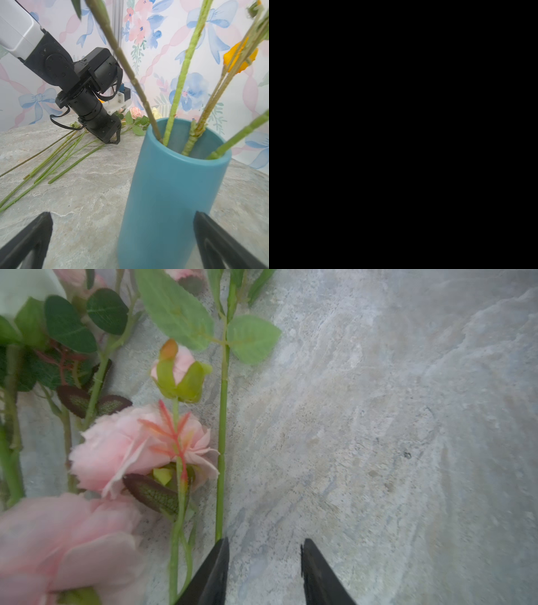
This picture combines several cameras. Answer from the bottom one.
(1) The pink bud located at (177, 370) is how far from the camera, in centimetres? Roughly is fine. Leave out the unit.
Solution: 10
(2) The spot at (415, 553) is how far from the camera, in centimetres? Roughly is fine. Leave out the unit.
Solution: 12
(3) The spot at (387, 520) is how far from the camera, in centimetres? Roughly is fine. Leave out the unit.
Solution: 13
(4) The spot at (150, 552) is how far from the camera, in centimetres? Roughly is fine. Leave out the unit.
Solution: 13
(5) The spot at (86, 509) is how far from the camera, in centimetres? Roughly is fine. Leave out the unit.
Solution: 9
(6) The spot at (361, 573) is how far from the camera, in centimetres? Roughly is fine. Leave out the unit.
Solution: 12
